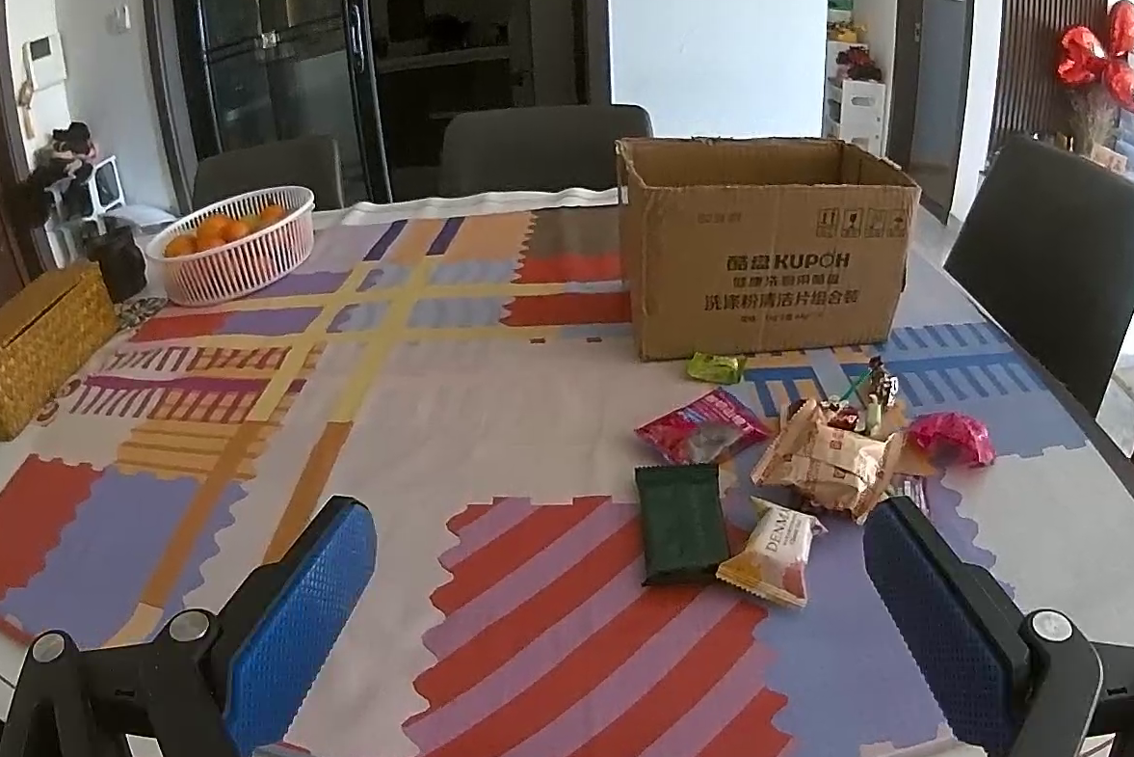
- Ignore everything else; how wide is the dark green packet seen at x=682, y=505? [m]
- Just about 0.048 m.
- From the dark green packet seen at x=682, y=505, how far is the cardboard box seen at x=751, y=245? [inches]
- My estimate is 7.9 in.
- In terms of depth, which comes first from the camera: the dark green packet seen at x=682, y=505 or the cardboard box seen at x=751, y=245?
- The dark green packet, it seems.
